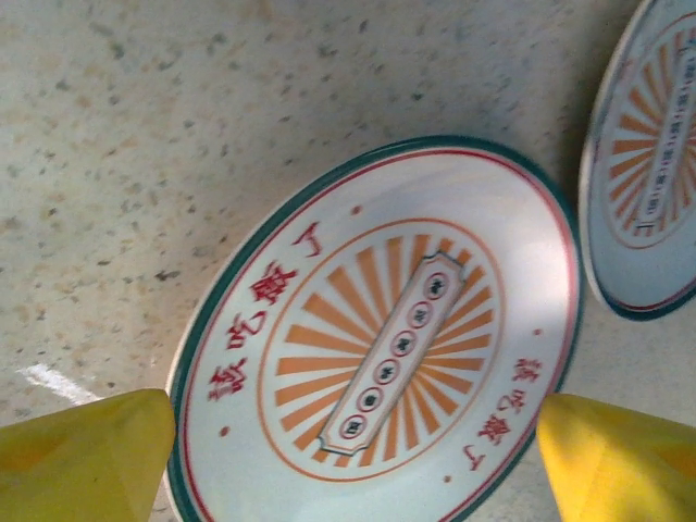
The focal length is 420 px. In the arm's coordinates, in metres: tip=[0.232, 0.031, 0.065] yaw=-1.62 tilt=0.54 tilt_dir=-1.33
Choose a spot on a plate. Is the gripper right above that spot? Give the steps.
Plate: pixel (373, 352)
Spot straight below the gripper: (276, 324)
Gap right in the image ≈ 0.037 m
Gap up in the image ≈ -0.021 m
Image right, in the arm's axes = (cos(yaw), sin(yaw)) = (cos(-1.62), sin(-1.62)) = (-0.049, -0.999)
Image up, in the arm's axes = (-sin(yaw), cos(yaw)) = (0.999, -0.049)
Move = gap right × image right + gap up × image up = 0.037 × (-0.049, -0.999) + (-0.021) × (0.999, -0.049) = (-0.023, -0.036) m
New position = tip + move = (0.232, 0.031) + (-0.023, -0.036) = (0.209, -0.005) m
Length of the move = √((-0.023)² + (-0.036)²) = 0.043 m
Lined up (within 0.02 m)? 0.043 ≥ 0.02, so no
